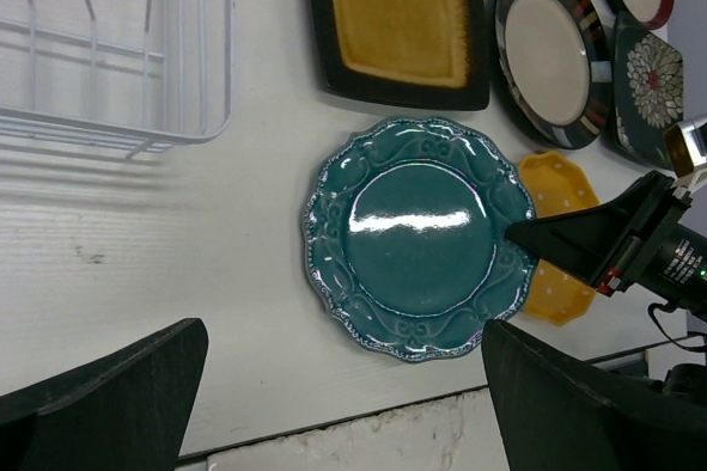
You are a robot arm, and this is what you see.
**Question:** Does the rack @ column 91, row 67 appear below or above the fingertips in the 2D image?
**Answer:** Above.

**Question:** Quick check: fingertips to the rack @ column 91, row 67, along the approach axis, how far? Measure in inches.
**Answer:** About 8.0 inches.

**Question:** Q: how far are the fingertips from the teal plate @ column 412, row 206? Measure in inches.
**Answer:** About 10.6 inches.

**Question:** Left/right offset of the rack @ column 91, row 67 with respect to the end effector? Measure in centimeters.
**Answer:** 16.6 centimeters left.

